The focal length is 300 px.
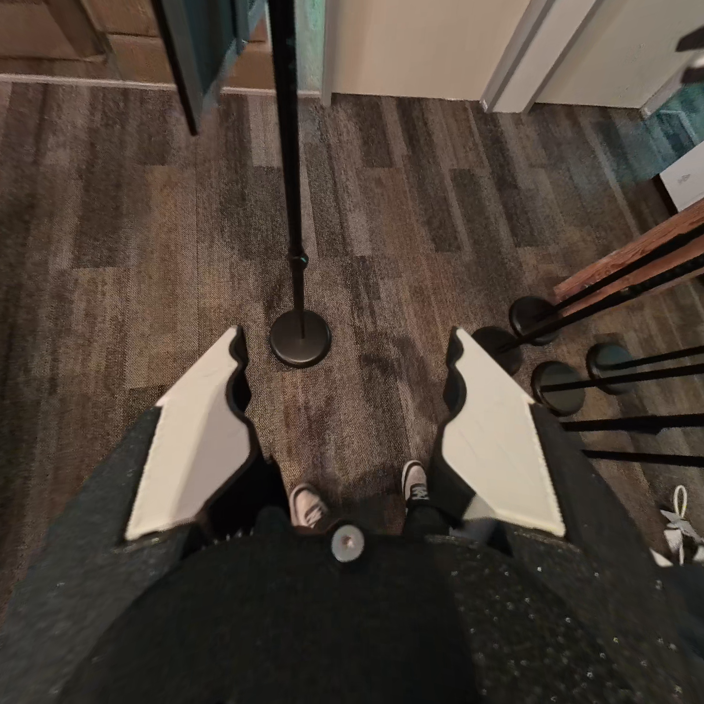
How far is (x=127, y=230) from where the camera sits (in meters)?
1.213

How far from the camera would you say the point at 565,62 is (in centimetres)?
163.3

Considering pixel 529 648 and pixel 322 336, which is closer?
pixel 529 648

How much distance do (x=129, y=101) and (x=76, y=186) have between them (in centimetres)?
53.0

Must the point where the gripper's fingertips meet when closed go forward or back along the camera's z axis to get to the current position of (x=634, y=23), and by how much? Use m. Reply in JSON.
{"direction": "forward", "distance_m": 1.345}

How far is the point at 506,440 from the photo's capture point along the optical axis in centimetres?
7.5

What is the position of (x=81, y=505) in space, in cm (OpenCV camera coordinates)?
(-5.6, 3.2, 6.1)

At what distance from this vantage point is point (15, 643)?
43mm

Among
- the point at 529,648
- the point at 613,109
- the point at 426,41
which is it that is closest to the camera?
the point at 529,648

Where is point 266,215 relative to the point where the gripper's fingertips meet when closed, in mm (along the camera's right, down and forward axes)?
(-388, -603, 1179)

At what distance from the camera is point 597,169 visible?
176.0 cm

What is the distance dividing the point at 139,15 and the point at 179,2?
1.676 meters

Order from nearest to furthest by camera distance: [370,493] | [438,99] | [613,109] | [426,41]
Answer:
[370,493] < [426,41] < [438,99] < [613,109]

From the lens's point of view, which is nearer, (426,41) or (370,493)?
(370,493)

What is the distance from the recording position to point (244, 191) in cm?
135.0

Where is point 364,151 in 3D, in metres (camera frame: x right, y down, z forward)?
(0.065, -1.034, 1.527)

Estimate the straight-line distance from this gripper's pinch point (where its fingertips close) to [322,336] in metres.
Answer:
1.033

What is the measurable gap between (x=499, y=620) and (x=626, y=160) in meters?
2.738

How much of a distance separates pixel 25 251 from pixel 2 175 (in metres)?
0.380

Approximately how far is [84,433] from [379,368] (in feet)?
3.460

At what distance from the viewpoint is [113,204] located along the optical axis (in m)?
1.235

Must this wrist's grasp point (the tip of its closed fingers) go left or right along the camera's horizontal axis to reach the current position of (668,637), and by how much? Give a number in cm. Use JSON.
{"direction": "right", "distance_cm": 4.8}

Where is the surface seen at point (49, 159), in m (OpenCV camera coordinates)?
(-1.281, -0.816, 1.250)

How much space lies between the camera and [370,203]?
4.727ft

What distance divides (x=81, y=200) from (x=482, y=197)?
184.7cm

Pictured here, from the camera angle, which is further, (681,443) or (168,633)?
(681,443)

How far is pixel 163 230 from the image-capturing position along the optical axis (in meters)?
1.237
